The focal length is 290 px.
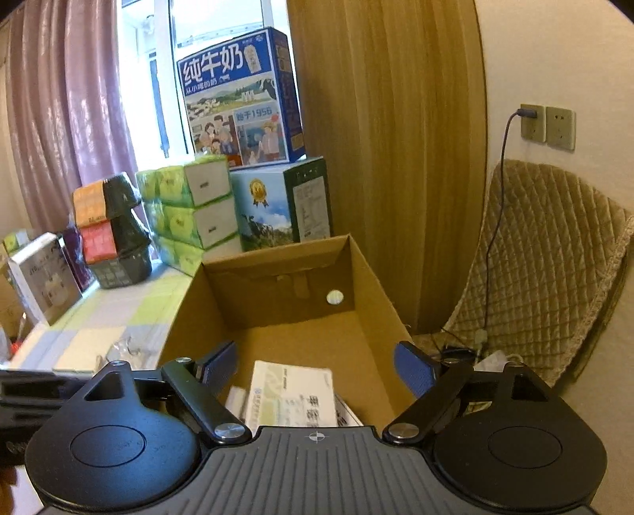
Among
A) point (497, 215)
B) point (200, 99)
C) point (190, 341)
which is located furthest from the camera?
point (497, 215)

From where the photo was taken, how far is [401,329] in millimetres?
231

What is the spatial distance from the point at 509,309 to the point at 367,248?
0.401 meters

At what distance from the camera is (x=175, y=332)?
0.899 feet

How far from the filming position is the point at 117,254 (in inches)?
22.44

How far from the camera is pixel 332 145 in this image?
63.6 cm

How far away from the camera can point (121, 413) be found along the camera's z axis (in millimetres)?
53

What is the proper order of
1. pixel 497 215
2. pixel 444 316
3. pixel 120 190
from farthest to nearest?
pixel 444 316
pixel 497 215
pixel 120 190

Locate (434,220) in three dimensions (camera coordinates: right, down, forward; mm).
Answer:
(326, -147, 765)

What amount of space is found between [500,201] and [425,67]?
37.0 cm

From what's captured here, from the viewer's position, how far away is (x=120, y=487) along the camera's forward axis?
0.108 feet

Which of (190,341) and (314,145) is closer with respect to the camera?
(190,341)

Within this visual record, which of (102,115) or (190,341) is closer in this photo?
(190,341)

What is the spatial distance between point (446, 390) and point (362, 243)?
71.0 cm

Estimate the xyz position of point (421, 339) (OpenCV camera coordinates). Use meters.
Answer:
(0.316, 0.197, 0.838)

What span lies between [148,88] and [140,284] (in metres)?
2.734

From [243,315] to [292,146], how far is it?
0.322 m

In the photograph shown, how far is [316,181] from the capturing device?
0.558 meters

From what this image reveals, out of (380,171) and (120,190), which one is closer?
(120,190)

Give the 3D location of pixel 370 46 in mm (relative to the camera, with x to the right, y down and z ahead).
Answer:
(125, -520, 523)

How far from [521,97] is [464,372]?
2.425 ft

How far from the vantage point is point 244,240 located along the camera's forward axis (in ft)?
2.101

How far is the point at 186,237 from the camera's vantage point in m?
0.546
